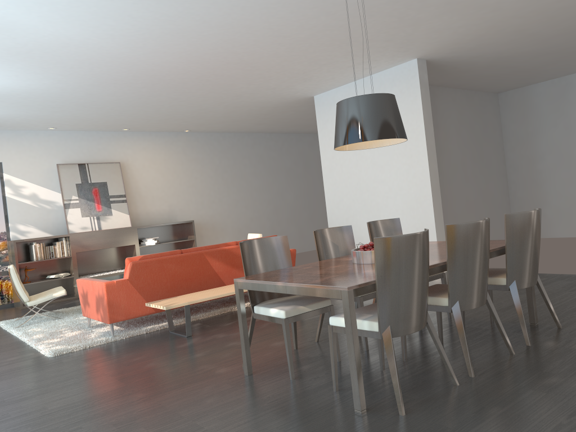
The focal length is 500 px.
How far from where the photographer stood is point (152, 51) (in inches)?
225

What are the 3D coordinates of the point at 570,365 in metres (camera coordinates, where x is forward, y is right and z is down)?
(3.14, 1.78, 0.97)

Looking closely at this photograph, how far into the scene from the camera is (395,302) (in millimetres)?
2816

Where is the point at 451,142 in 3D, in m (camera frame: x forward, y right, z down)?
(9.50, 3.11, -1.32)

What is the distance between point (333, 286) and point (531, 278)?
184 cm

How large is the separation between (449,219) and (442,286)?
5872mm

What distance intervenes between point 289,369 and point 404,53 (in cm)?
503

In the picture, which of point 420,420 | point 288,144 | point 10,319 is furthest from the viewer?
point 288,144

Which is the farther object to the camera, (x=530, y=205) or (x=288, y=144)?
(x=288, y=144)

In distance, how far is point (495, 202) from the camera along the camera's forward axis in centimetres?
1038

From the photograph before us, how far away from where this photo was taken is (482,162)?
10.2 metres

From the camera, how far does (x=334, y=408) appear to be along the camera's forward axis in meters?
2.89

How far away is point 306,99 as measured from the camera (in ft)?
30.1

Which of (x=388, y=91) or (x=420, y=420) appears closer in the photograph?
(x=420, y=420)

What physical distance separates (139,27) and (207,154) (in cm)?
658

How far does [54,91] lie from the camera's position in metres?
6.91

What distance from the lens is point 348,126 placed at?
3671 millimetres

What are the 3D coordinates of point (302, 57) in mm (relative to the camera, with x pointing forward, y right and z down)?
(6596, 197, -2036)

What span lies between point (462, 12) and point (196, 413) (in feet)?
16.3

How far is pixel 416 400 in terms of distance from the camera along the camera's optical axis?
288 cm

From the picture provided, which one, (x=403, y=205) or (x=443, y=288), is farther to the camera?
(x=403, y=205)

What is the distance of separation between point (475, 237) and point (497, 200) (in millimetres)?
7875

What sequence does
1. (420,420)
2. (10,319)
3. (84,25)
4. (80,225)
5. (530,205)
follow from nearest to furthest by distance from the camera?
(420,420) → (84,25) → (10,319) → (80,225) → (530,205)
